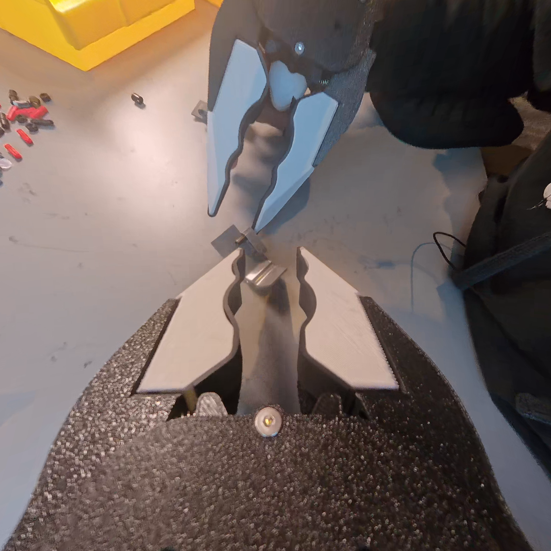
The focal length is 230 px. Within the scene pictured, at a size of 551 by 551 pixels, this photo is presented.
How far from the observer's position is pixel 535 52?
0.710ft

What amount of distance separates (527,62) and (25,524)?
444 mm

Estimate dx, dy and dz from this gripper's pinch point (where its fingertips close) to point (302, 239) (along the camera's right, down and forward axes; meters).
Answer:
(0.023, -0.017, 0.046)

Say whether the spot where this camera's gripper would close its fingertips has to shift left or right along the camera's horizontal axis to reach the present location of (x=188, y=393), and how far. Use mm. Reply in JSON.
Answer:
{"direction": "left", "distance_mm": 23}

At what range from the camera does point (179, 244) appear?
0.184 m

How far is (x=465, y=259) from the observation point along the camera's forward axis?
19.9cm

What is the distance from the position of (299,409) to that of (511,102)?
16.89 inches

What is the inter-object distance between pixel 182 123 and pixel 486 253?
0.983 feet

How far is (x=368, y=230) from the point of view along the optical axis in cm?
21.0

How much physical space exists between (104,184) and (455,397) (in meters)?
0.259

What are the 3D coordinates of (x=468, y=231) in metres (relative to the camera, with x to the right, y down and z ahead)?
(0.186, -0.042, 0.223)

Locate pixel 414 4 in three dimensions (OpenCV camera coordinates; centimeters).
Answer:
(12.8, -24.8, 21.2)

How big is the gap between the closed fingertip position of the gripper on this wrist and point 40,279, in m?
0.165

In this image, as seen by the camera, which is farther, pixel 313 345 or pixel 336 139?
pixel 336 139

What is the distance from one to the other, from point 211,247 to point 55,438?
0.473ft

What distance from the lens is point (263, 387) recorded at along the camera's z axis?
152 mm

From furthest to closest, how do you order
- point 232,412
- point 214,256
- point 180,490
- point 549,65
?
1. point 549,65
2. point 214,256
3. point 232,412
4. point 180,490

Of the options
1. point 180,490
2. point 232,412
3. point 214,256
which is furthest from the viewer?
point 214,256

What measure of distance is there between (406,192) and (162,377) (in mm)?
259

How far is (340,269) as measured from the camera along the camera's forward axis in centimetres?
19.2

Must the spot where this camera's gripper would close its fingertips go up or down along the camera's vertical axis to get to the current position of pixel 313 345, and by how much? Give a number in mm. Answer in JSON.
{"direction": "down", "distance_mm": 37}

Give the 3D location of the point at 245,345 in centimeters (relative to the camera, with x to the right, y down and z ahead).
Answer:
(-2.1, 4.9, 16.1)

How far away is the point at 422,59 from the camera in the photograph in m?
0.241

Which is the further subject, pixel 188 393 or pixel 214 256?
pixel 214 256

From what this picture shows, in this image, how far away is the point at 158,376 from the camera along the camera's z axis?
6.5 cm

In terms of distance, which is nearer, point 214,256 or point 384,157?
point 214,256

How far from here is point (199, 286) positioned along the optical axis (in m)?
0.102
